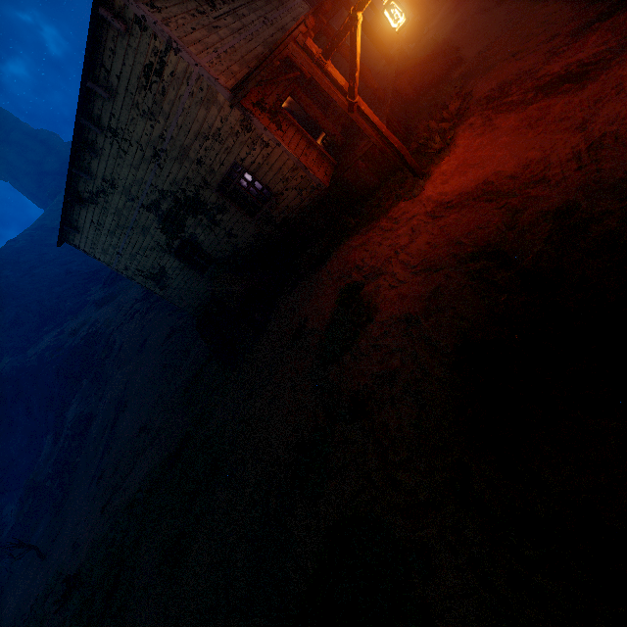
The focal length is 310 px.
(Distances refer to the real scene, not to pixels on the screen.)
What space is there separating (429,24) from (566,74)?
1538 centimetres

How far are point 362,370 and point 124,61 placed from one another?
902 centimetres

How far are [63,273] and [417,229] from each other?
53196mm

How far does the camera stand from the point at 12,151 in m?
73.4

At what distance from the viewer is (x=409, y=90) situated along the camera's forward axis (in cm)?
988

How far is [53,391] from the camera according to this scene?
28.8m

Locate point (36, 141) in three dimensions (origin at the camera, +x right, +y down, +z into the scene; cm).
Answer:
(-6643, -4127, 7525)

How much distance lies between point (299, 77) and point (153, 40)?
4873 mm

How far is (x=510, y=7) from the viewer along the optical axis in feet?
27.6

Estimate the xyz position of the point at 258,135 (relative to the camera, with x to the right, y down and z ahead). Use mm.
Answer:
(-1428, -4586, 8086)

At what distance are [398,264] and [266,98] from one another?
6.28 metres

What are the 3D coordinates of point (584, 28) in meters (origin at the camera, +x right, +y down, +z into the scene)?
(4.59, -4.82, 5.31)

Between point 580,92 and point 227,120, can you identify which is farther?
point 227,120

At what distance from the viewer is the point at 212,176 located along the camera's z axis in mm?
9297

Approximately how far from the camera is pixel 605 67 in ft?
14.4

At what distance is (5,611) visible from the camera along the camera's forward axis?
15.9 metres

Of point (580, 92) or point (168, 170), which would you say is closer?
point (580, 92)

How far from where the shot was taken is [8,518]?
25.7m

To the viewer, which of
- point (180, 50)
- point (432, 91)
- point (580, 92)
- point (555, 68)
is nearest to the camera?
point (580, 92)

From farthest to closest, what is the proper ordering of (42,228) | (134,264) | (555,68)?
(42,228) → (134,264) → (555,68)

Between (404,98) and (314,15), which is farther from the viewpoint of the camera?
(404,98)

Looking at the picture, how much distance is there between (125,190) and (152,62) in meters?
4.35

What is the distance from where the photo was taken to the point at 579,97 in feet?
14.7
